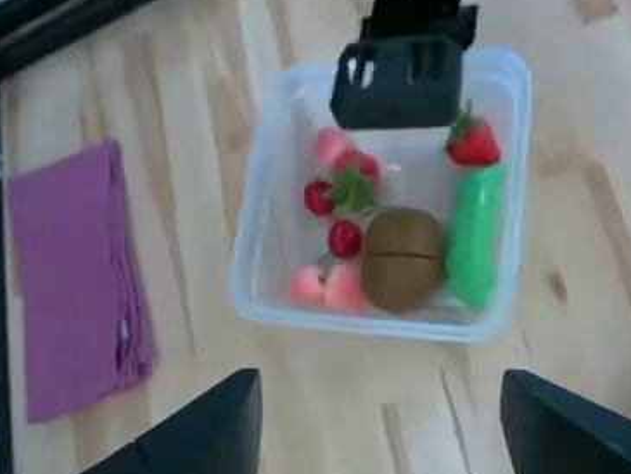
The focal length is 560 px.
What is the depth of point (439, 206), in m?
0.381
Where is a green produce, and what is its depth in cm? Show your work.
Position in the image: (478, 204)
Opposite edges: (467, 304), (480, 170)
Span in pixels = √((480 − 467)² + (304 − 170)²) = 135 px
Real span ≈ 8.5 cm
Depth = focal length × real span / span in pixels = 560 × 8.5 / 135 = 35.3 cm
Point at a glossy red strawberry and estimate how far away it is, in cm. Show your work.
Position in the image: (471, 144)
Opposite edges: (454, 162), (490, 125)
Span in pixels = √((490 − 454)² + (162 − 125)²) = 52 px
Real span ≈ 3.2 cm
Depth = focal length × real span / span in pixels = 560 × 3.2 / 52 = 34.5 cm
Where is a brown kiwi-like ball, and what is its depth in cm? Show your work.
Position in the image: (405, 237)
Opposite edges: (403, 208), (403, 312)
Span in pixels = 312 − 208 = 104 px
Real span ≈ 6.5 cm
Depth = focal length × real span / span in pixels = 560 × 6.5 / 104 = 35.0 cm
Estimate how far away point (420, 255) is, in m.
0.340
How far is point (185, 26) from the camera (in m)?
0.500
